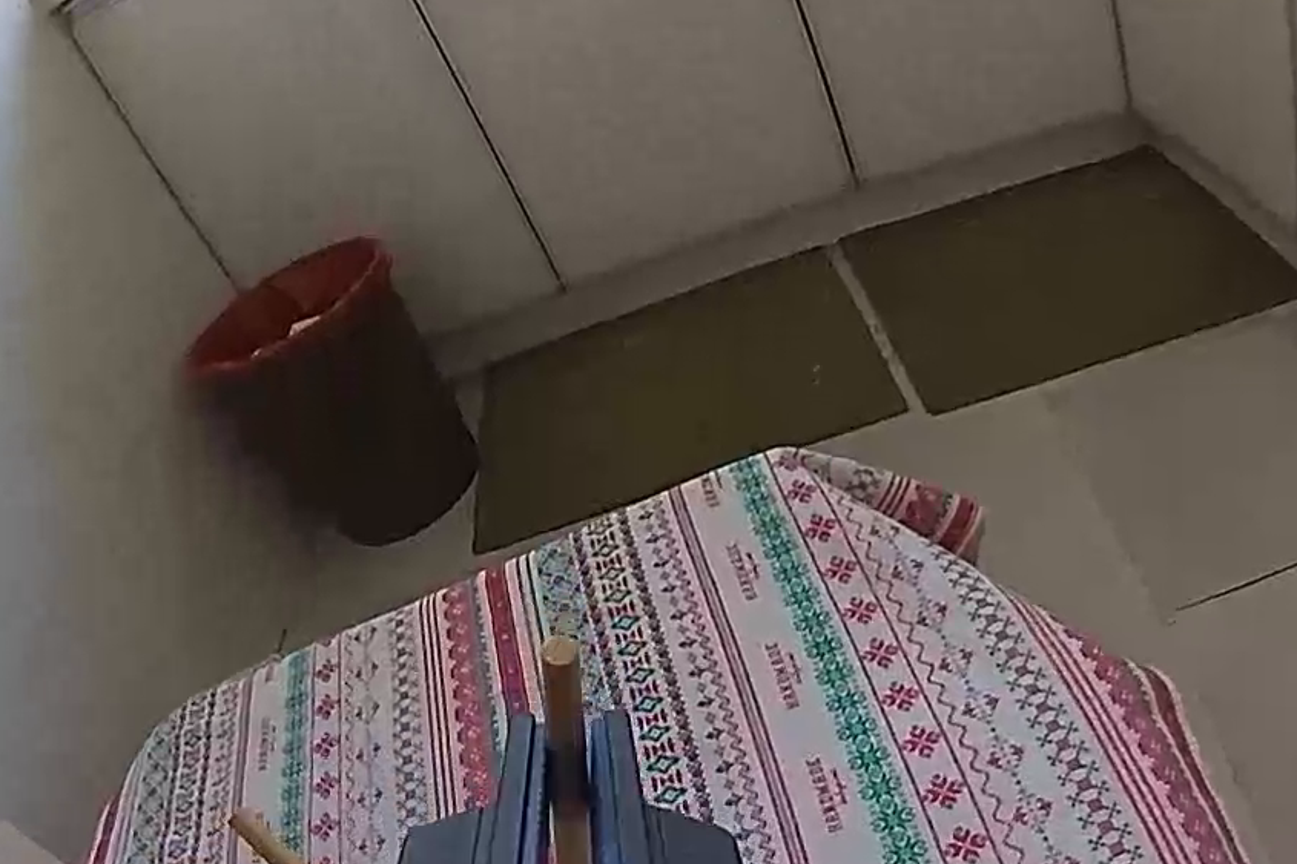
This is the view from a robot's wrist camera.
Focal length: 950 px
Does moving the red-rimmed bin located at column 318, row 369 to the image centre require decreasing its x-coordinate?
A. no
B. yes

A

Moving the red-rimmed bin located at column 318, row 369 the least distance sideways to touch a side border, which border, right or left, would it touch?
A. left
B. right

A

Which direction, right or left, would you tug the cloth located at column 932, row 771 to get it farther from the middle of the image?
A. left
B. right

B

